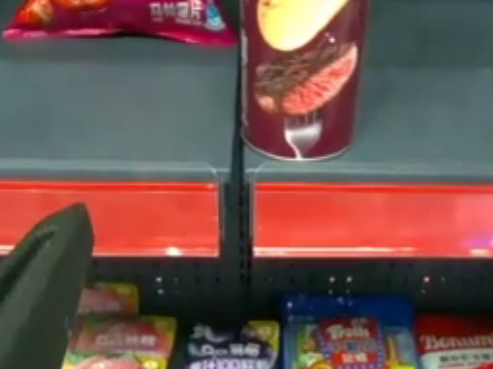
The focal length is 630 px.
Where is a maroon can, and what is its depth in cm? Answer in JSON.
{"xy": [310, 26], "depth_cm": 29.7}
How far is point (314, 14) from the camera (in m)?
0.294
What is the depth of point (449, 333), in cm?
78.2
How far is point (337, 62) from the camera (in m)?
0.311
